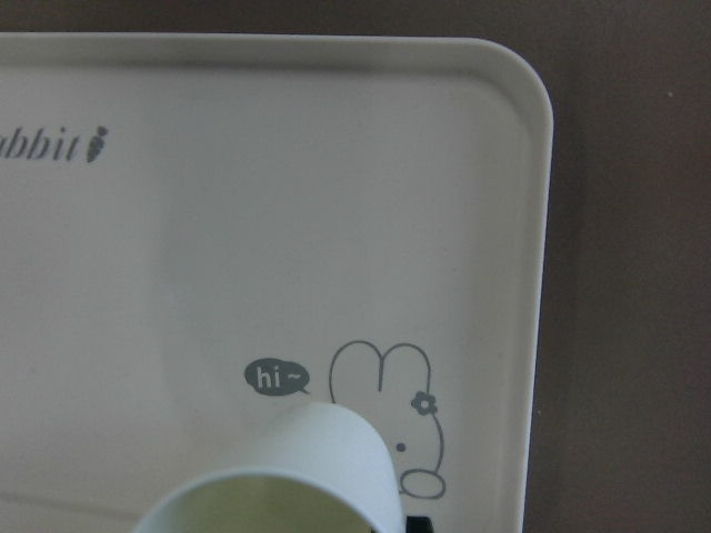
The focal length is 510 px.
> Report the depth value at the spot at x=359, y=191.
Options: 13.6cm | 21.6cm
21.6cm
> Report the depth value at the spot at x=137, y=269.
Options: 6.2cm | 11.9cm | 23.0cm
23.0cm
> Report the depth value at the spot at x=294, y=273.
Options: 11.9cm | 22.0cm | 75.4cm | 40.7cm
22.0cm
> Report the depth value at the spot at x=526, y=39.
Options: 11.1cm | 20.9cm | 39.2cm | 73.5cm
20.9cm
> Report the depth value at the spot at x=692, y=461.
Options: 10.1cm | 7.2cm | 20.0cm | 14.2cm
20.0cm
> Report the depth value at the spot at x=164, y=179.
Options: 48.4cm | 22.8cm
22.8cm
